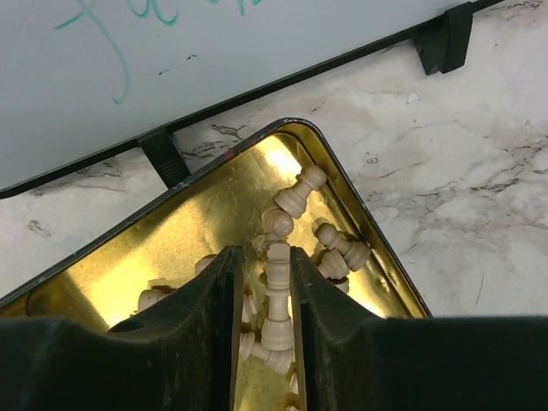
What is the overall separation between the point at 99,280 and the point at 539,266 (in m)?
0.255

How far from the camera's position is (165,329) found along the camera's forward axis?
2.73 inches

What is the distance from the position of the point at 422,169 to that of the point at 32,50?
7.45 inches

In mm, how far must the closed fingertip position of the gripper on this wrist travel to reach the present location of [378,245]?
60

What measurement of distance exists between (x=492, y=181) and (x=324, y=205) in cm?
10.2

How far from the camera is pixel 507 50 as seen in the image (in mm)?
209

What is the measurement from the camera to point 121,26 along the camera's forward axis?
0.129m

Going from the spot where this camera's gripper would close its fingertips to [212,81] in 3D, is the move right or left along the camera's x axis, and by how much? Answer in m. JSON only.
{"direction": "left", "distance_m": 0.023}

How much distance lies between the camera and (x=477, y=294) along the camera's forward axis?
0.219m

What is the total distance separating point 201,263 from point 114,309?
0.053 meters

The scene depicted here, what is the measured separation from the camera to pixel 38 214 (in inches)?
7.59

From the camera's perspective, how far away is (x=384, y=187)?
0.684 ft

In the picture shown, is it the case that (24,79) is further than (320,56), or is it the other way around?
(320,56)

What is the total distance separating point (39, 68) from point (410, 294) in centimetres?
17.3

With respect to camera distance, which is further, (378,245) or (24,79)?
(378,245)

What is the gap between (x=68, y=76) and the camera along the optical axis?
136mm

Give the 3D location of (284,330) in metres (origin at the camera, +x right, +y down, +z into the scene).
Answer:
(0.006, 0.065, 0.191)

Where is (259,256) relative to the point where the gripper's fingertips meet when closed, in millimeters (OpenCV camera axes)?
(-4, 8, 52)

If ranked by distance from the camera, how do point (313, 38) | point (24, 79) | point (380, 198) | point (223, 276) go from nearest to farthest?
point (223, 276) < point (24, 79) < point (313, 38) < point (380, 198)

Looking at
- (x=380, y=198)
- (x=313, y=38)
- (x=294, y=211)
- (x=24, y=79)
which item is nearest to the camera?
(x=24, y=79)

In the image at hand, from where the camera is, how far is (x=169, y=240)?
197mm

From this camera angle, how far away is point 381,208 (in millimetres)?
210

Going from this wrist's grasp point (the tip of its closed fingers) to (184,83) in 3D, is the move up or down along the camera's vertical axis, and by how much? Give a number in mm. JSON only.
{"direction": "up", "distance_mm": 71}

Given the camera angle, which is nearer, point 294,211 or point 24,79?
point 24,79

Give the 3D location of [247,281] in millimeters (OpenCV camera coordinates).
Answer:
(-15, 41, 202)

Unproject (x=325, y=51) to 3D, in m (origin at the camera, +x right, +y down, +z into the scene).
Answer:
(0.024, -0.070, 0.168)

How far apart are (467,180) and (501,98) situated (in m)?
0.051
